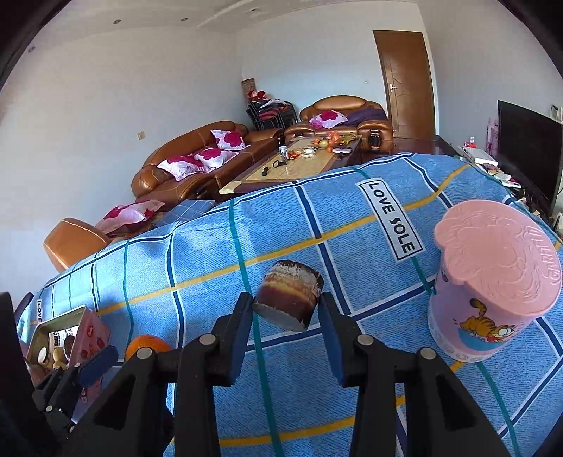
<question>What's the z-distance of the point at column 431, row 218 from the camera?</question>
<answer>0.190 metres</answer>
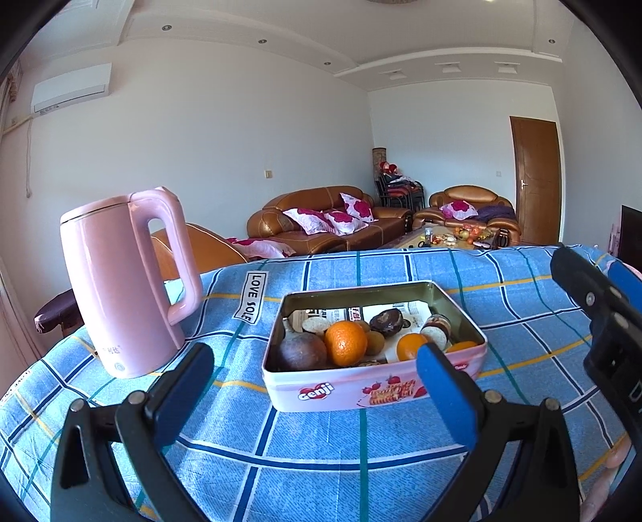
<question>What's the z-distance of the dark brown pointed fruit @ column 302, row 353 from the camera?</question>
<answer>0.210 metres</answer>
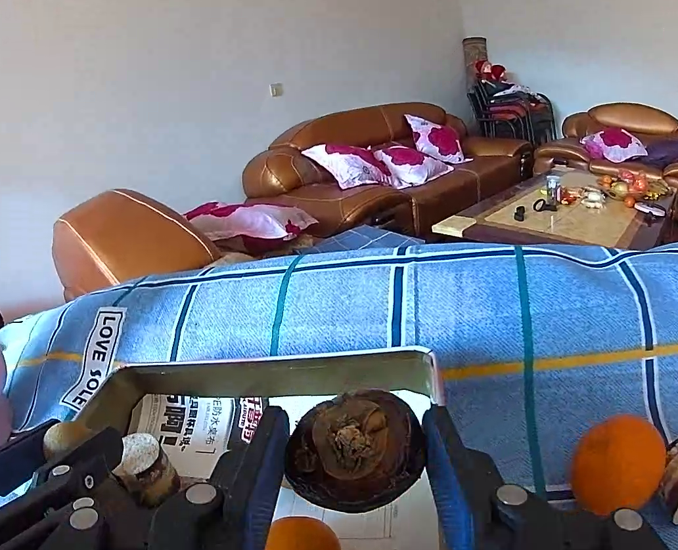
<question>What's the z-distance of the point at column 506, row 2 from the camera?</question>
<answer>3.222 metres</answer>
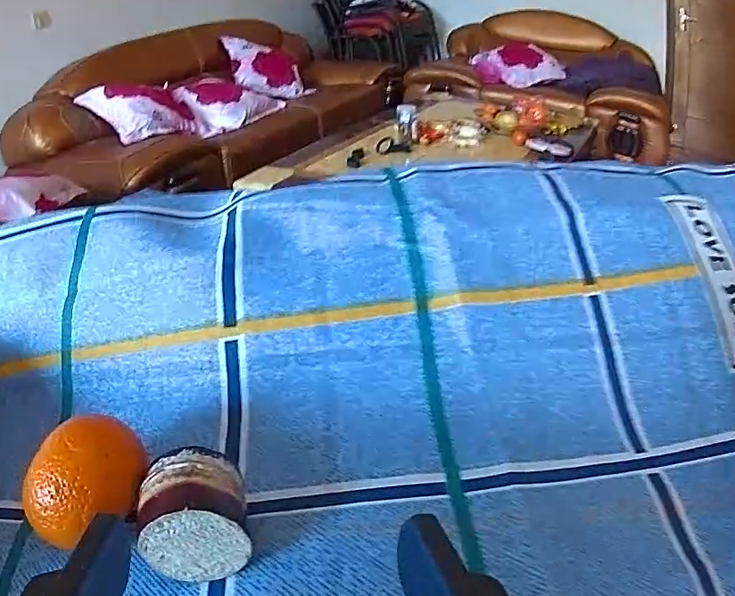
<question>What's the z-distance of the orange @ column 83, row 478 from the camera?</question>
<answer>0.140 metres</answer>
